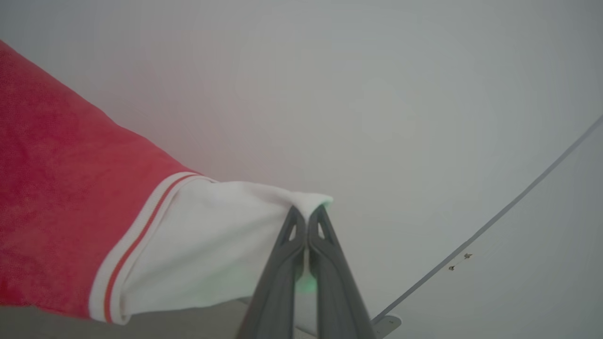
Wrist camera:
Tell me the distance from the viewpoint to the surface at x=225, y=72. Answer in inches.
10.6 inches
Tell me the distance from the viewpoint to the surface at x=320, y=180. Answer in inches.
12.4 inches
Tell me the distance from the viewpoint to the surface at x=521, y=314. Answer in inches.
17.4 inches
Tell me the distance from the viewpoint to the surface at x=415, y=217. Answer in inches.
12.7 inches
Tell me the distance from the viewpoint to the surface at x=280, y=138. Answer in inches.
11.6 inches
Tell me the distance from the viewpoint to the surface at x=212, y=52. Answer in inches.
10.2 inches
